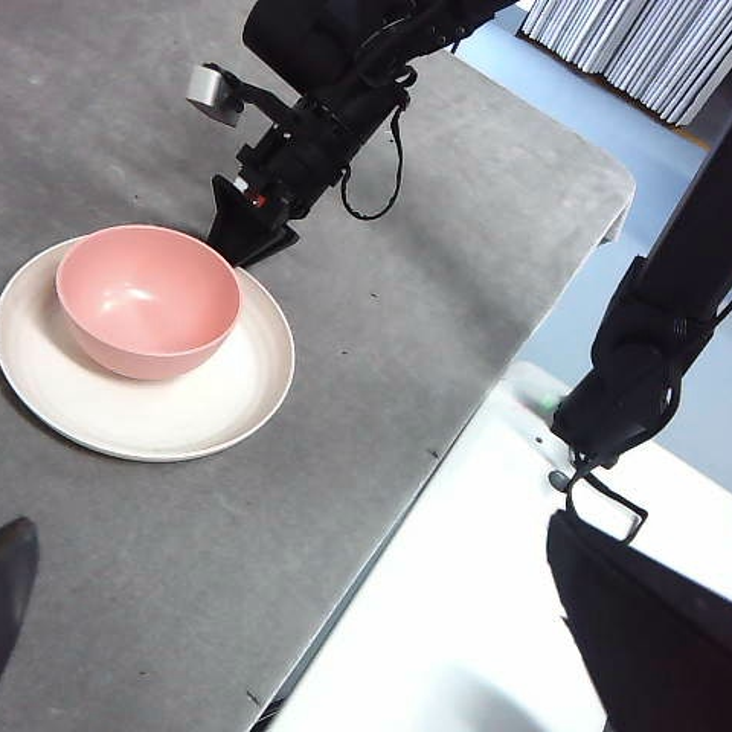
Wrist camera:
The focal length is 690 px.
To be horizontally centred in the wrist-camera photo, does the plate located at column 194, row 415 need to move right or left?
Right.

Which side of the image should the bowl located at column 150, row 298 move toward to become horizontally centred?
Right.

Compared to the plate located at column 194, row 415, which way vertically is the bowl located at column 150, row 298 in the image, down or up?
Up.

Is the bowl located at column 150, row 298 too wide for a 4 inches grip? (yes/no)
Yes.

